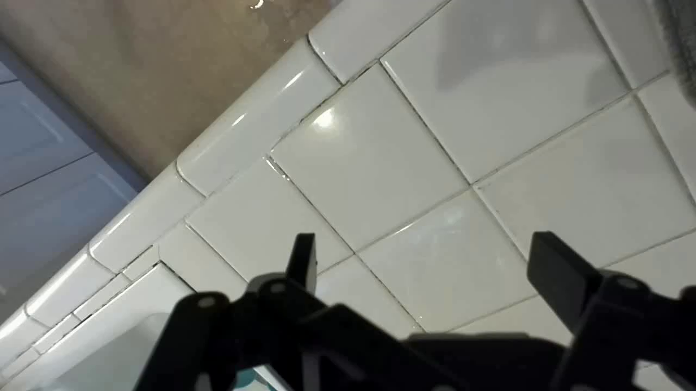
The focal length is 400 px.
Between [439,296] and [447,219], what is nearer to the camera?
[447,219]

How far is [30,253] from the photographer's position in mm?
1081

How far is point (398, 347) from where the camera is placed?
0.09m

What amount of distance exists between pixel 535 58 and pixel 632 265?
0.17 meters

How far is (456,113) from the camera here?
0.26 meters

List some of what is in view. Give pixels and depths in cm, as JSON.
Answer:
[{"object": "sink", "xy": [157, 285], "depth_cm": 40.3}, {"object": "tiled counter", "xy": [364, 163], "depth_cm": 29.5}]

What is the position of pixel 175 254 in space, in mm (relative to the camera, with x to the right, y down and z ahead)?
(-166, 54, 378)

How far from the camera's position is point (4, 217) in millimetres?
1067

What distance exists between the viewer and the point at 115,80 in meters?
1.28

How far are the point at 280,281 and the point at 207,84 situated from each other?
49.06 inches

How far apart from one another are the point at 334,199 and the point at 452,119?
0.11m

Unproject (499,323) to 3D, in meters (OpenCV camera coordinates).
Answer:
(0.127, 0.107, 0.342)

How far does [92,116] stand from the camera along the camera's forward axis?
1359mm

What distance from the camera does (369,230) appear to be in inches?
12.67

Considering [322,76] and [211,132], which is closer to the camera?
[322,76]

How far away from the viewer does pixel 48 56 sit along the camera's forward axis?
1.29 m

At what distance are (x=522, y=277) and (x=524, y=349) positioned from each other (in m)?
0.24

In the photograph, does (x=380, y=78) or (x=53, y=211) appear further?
(x=53, y=211)
